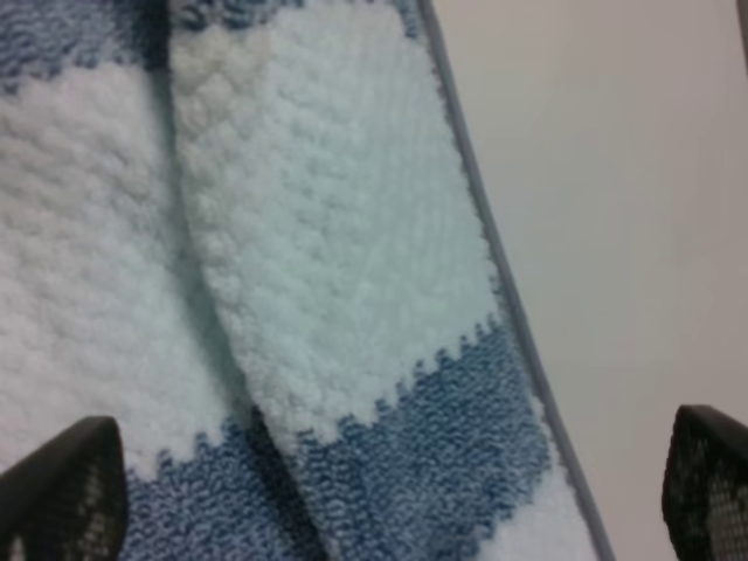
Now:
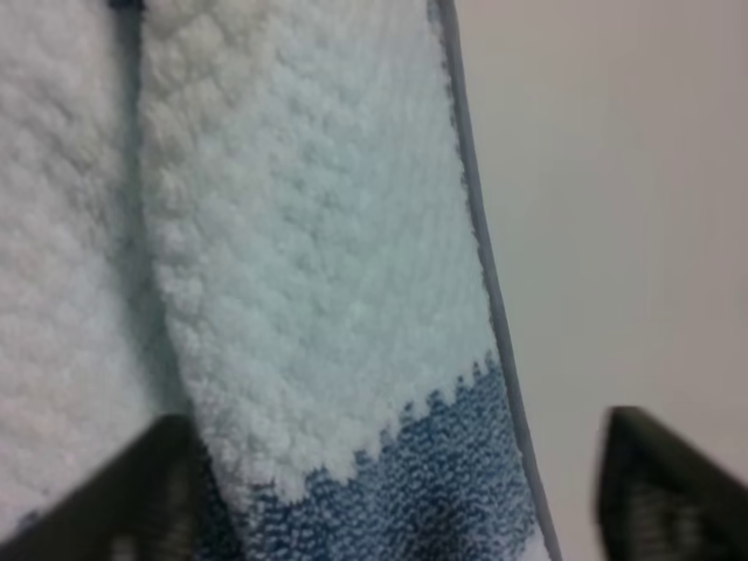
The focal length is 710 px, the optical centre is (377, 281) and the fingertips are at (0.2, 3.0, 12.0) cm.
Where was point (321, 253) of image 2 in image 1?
[331, 245]
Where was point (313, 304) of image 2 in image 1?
[329, 286]
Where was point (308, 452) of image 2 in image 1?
[337, 403]
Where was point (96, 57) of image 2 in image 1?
[139, 113]
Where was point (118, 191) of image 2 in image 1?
[168, 213]
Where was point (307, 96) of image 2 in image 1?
[306, 121]
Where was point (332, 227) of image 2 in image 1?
[338, 223]
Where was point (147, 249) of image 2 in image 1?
[195, 256]
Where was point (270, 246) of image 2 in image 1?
[289, 243]
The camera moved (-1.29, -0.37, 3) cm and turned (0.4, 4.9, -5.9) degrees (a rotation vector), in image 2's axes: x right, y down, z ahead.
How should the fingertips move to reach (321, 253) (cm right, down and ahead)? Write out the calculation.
In image 1: (331, 245)
Lens distortion: small
With the camera's turn undone = (331, 245) rotated by (-0.4, -4.9, 5.9) degrees = (273, 242)
Parallax in x = 273 - 321 = -48 px
Pixels from centre = 273 - 377 = -104 px
Depth = (focal length * move right - pixels from centre * move ahead) / parallax = (710 * (-1.29) - (-104) * 3) / (-48) = (-915.9 - (-312)) / (-48) = -603.9 / (-48) = 12.6 cm
Right of the camera = (x - centre x) * depth / focal length = (321 - 377) * 12.6 / 710 = -1.0 cm
Down from the camera = (y - centre y) * depth / focal length = (253 - 281) * 12.6 / 710 = -0.5 cm
From the fingertips = (right, down, depth) - fingertips = (-1.0, -0.5, 12.6) - (0.2, 3.0, 12.0) = (-1.2, -3.5, 0.6) cm
Between the fingers? no
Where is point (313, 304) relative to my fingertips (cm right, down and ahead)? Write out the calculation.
In image 1: (329, 286)
Lens distortion: small
With the camera's turn undone = (329, 286) rotated by (-0.4, -4.9, 5.9) degrees = (267, 283)
Parallax in x = 267 - 313 = -46 px
Pixels from centre = 267 - 377 = -110 px
Depth = (focal length * move right - pixels from centre * move ahead) / parallax = (710 * (-1.29) - (-110) * 3) / (-46) = (-915.9 - (-330)) / (-46) = -585.9 / (-46) = 12.7 cm
Right of the camera = (x - centre x) * depth / focal length = (313 - 377) * 12.7 / 710 = -1.1 cm
Down from the camera = (y - centre y) * depth / focal length = (304 - 281) * 12.7 / 710 = 0.4 cm
From the fingertips = (right, down, depth) - fingertips = (-1.1, 0.4, 12.7) - (0.2, 3.0, 12.0) = (-1.3, -2.6, 0.7) cm
Between the fingers? no
